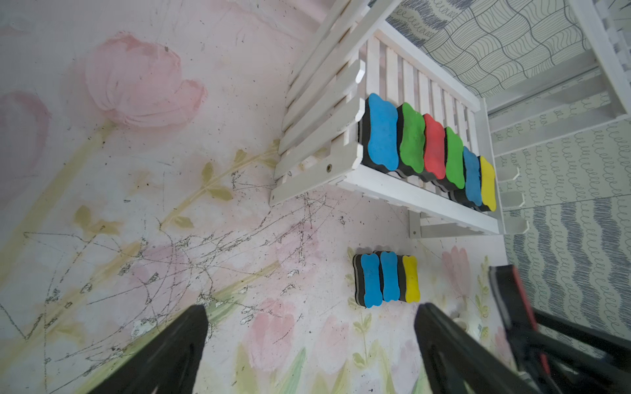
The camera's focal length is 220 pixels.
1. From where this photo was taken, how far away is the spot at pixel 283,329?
27.3 centimeters
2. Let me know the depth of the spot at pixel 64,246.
19.4 centimeters
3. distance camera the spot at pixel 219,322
24.1 centimeters
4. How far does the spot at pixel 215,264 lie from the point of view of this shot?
25.0 centimeters
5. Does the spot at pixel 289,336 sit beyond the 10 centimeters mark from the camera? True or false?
true
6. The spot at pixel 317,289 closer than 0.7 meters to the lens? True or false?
true
